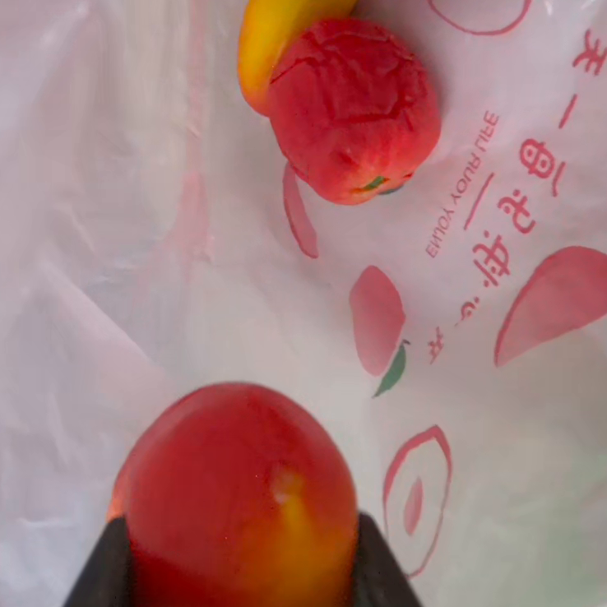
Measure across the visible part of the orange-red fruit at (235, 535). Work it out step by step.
Physical size ~ 3.4 cm
Edge pixels: (128, 525), (354, 547)
Apparent size = sqrt((354 - 128)**2 + (547 - 525)**2) = 227 px
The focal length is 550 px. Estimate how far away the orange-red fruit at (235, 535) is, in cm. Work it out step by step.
Distance from the camera = focal length * physical size / apparent size = 550 * 3.4 / 227 = 8.2 cm
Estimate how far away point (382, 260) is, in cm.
29.7
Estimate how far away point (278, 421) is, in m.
0.092
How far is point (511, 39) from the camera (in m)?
0.199
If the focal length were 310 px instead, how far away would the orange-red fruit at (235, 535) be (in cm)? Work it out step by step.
Distance from the camera = focal length * physical size / apparent size = 310 * 3.4 / 227 = 4.6 cm
